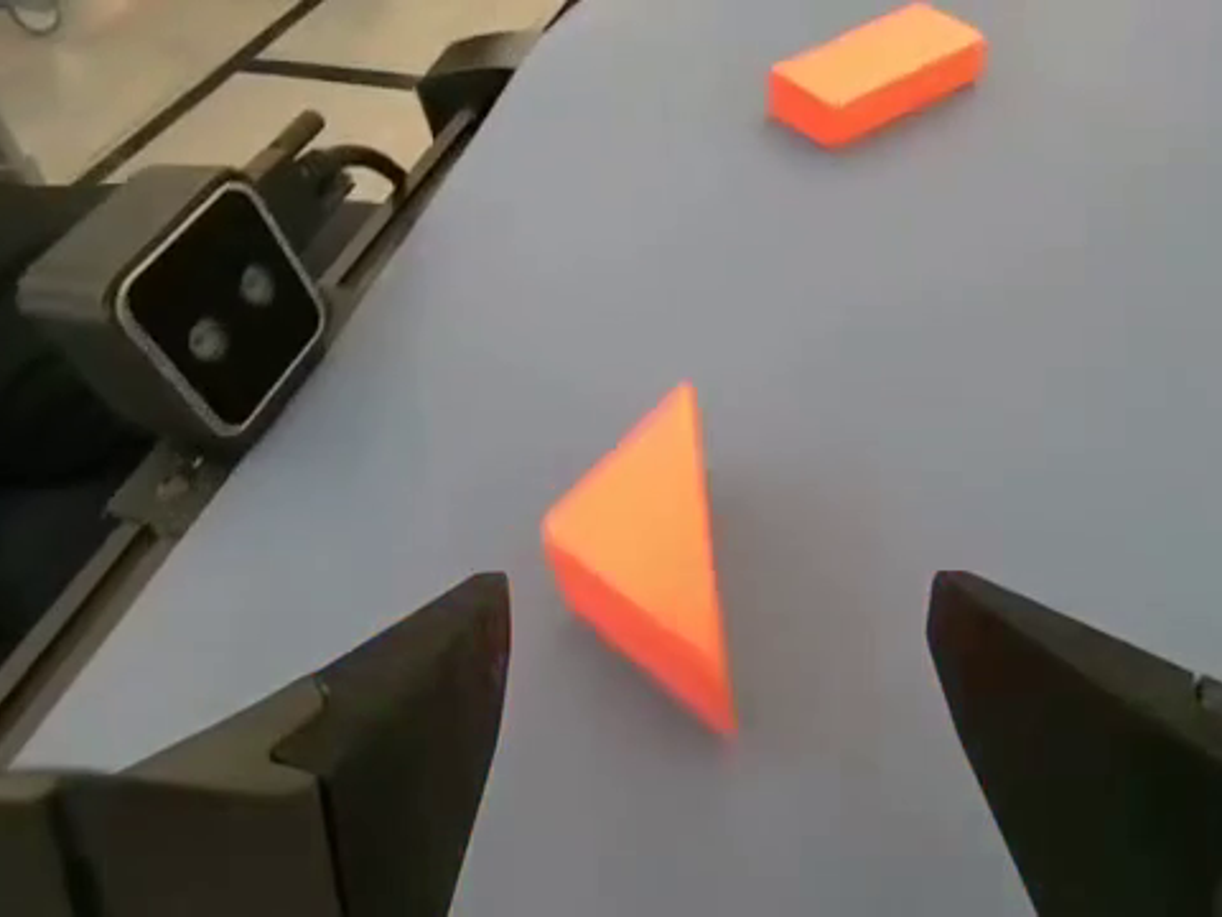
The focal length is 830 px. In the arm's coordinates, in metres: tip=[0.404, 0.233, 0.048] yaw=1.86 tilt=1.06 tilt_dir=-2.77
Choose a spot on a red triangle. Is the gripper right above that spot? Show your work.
Red triangle: pixel (645, 556)
Going straight down, the gripper lands at: (735, 696)
Gap right in the picture ≈ -0.012 m
Gap up in the picture ≈ 0.019 m
Picture right, in the arm's axes = (cos(yaw), sin(yaw)) = (cos(1.86), sin(1.86)) = (-0.285, 0.958)
Picture up, in the arm's axes = (-sin(yaw), cos(yaw)) = (-0.958, -0.285)
Move = gap right · picture right + gap up · picture up = -0.012 · (-0.285, 0.958) + 0.019 · (-0.958, -0.285) = (-0.015, -0.017) m
Target = tip + move = (0.404, 0.233) + (-0.015, -0.017) = (0.389, 0.216) m
Length of the move = √((-0.015)² + (-0.017)²) = 0.023 m
Lined up (within 0.02 m)? 0.023 ≥ 0.02, so no
